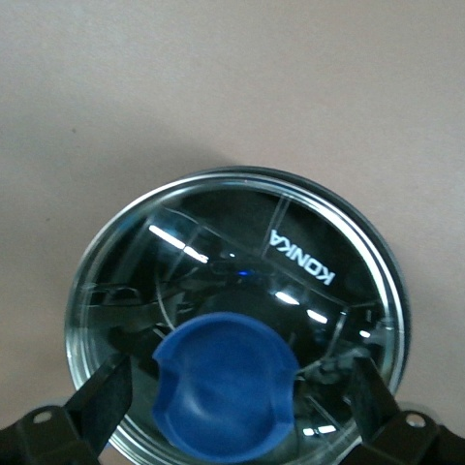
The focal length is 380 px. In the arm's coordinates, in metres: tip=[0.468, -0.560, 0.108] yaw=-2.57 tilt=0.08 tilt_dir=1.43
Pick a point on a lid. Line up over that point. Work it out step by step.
Lid: at (259, 244)
Spot straight below the gripper: (242, 378)
Offset right in the picture ≈ 0.006 m
Offset up in the picture ≈ 0.051 m
Picture right, in the arm's axes = (cos(yaw), sin(yaw)) = (cos(-2.57), sin(-2.57)) = (-0.841, -0.541)
Picture up, in the arm's axes = (-sin(yaw), cos(yaw)) = (0.541, -0.841)
Move = offset right * picture right + offset up * picture up = 0.006 * (-0.841, -0.541) + 0.051 * (0.541, -0.841) = (0.023, -0.046) m
Target = tip + move = (0.468, -0.560) + (0.023, -0.046) = (0.491, -0.606) m
Length of the move = sqrt(0.023^2 + (-0.046)^2) = 0.051 m
Already lined up (within 0.02 m)? 0.051 >= 0.02, so no
